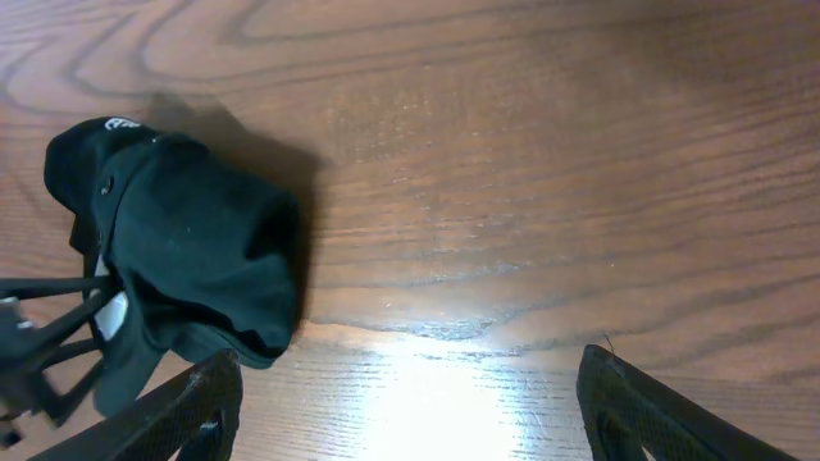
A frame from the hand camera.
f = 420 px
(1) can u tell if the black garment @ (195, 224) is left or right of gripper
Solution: Left.
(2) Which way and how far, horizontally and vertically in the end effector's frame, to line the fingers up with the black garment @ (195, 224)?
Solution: 13.4 cm left, then 3.5 cm down.
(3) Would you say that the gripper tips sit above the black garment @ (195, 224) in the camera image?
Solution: No.
